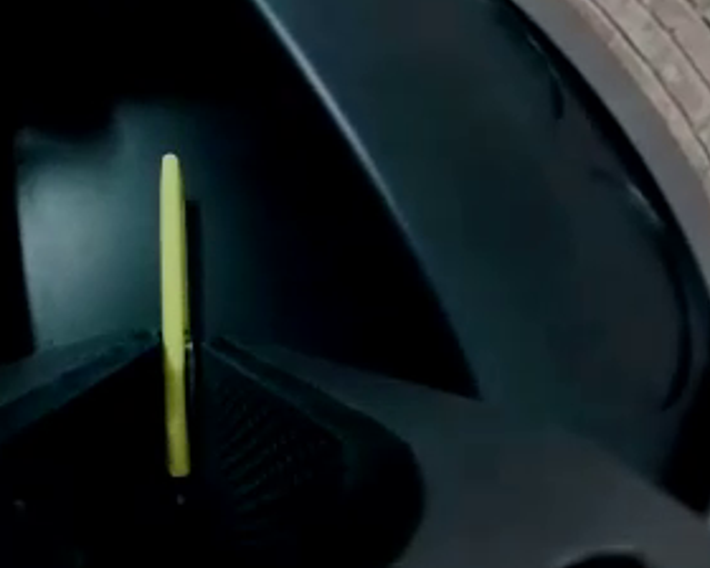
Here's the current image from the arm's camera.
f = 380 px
Compute the depth of the point at 221,396 in camera coordinates. Give it in centimetres. Round it.
Answer: 11
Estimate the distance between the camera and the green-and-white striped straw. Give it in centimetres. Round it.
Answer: not in this picture
Where in the image do you see a thin yellow utility knife, and how far from the camera (in centimetres)?
Answer: 168,259, 11 cm
